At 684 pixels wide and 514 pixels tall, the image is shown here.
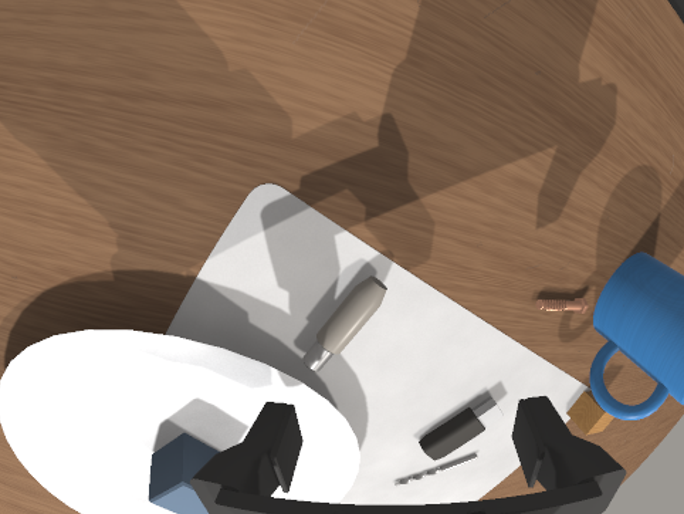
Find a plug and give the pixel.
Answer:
[345, 323]

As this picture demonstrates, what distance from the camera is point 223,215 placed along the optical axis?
12.5 cm

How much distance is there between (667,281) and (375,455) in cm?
21.3

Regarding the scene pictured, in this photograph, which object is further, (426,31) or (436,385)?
(436,385)

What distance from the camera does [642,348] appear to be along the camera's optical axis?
0.164 meters

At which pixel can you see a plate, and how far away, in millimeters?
[145,405], 148 millimeters

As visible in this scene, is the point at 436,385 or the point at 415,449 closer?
the point at 436,385

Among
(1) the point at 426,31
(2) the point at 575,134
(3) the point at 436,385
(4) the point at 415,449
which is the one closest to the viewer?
(1) the point at 426,31

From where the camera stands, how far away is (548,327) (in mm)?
196

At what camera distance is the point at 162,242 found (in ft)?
0.405

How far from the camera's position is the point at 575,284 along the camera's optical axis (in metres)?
0.185

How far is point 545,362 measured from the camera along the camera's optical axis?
8.35 inches

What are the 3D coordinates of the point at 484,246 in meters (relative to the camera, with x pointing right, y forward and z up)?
(0.063, 0.156, 0.005)

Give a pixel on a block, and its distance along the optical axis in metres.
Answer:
(178, 474), 0.139 metres

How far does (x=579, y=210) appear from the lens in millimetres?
161

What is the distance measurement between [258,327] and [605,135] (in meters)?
0.187

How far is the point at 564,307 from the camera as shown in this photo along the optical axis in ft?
0.590

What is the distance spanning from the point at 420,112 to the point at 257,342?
11.2 cm

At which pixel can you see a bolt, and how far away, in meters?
(564, 305), 0.180 meters

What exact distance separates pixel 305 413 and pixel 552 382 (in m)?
0.184

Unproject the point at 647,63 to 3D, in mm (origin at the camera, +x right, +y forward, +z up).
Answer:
(160, 129, 106)

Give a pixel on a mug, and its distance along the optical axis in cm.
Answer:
[660, 332], 15.1 cm
